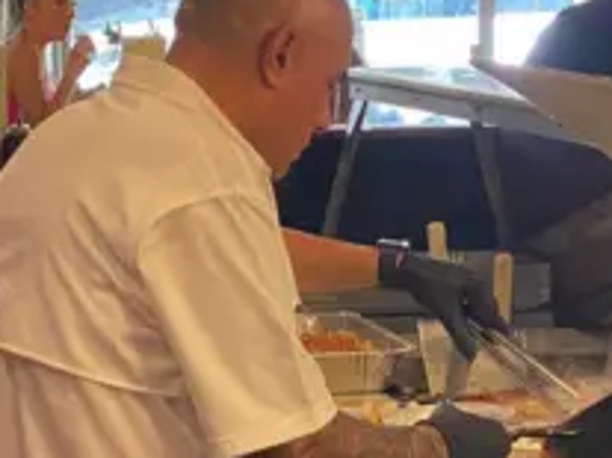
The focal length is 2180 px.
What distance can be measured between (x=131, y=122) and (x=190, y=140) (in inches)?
3.2

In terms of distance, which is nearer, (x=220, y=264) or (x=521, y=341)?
(x=220, y=264)

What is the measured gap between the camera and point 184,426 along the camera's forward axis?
229 centimetres

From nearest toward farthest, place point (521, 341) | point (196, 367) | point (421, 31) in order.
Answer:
point (196, 367) → point (521, 341) → point (421, 31)

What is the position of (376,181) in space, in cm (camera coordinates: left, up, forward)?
(-15, 10, 458)

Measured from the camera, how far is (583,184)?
390 cm

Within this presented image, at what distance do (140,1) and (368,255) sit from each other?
6.31 meters

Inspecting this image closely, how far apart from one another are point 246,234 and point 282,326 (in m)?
0.10

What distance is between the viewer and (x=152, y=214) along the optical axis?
2225 millimetres

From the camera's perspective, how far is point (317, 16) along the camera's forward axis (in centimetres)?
238

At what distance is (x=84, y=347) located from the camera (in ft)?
7.49

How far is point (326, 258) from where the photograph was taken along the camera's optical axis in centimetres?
347

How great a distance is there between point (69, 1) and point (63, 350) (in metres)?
3.02

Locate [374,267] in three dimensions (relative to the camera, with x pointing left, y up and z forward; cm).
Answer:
(-11, -6, 344)

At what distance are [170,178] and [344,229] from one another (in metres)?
2.32

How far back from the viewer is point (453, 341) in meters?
3.39

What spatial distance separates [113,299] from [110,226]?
3.2 inches

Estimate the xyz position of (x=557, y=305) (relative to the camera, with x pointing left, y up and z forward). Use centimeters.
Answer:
(-44, -14, 392)

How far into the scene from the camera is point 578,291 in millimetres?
3933

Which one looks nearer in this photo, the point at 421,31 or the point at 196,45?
the point at 196,45

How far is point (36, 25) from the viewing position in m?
5.07

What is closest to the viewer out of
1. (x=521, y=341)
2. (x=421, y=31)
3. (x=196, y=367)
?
(x=196, y=367)
